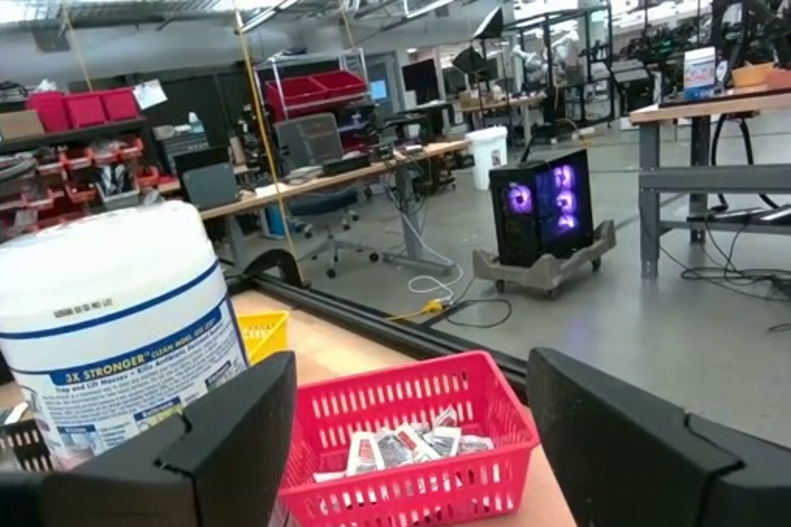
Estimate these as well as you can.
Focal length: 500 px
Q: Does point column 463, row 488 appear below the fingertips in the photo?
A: Yes.
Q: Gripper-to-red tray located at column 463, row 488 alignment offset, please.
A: 4.8 cm to the right and 15.1 cm down to line up with the red tray located at column 463, row 488.
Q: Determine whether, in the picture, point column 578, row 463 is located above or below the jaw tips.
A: In the picture, point column 578, row 463 is below the jaw tips.
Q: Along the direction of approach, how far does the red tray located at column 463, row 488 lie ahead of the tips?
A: Roughly 12.7 cm ahead of the tips.
